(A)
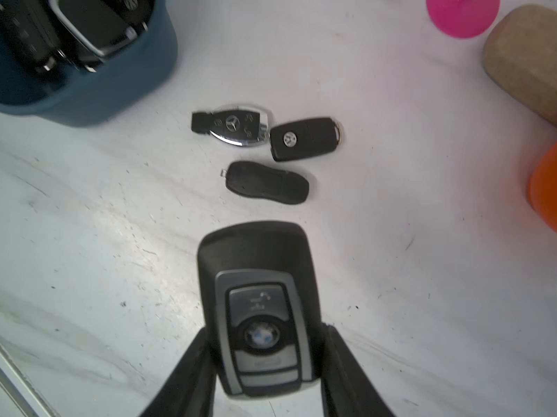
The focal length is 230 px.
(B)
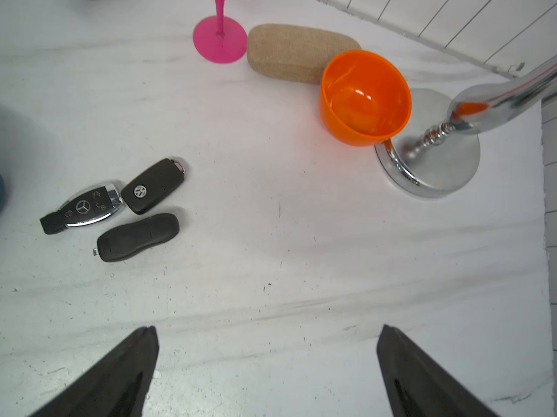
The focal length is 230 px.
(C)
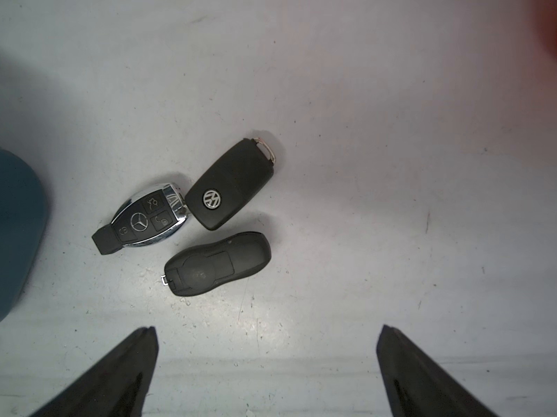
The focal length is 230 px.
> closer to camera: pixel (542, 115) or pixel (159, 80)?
pixel (159, 80)
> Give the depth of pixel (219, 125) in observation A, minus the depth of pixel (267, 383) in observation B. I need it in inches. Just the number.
-3.7
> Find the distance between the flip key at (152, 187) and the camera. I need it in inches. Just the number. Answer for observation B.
11.0
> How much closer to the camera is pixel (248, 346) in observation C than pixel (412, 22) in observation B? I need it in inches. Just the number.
9.4
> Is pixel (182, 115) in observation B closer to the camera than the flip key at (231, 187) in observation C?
No
